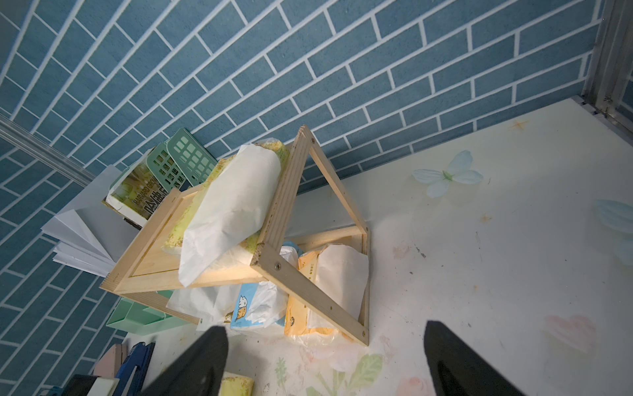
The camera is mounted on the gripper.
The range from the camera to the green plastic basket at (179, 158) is 51.5 cm.
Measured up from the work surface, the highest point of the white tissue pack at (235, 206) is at 26.9 cm.
